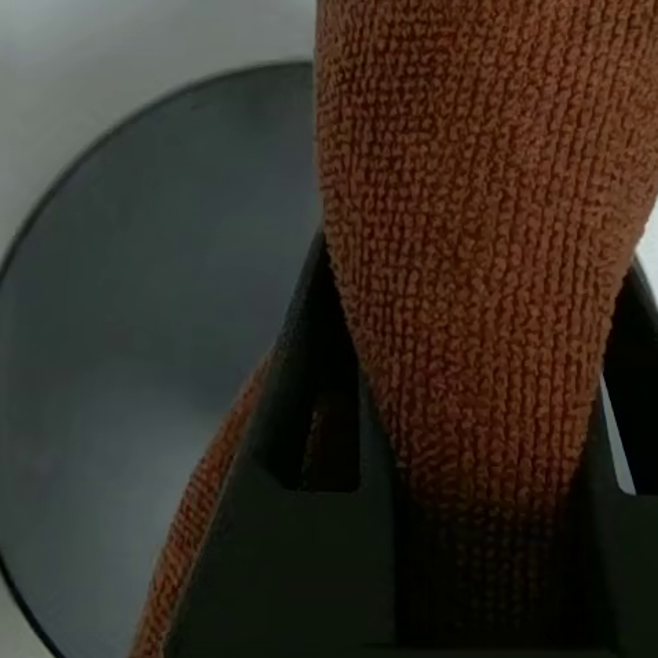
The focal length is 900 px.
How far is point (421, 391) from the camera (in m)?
0.09
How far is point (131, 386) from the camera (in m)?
0.28
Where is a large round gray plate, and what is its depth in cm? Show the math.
Location: (143, 285)
Edges: (12, 591), (238, 72)
Apparent size = √((238 − 12)² + (591 − 72)²) = 566 px
True size ≈ 17.8 cm
Depth = focal length × true size / apparent size = 900 × 17.8 / 566 = 28.3 cm
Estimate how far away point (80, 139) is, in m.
0.31
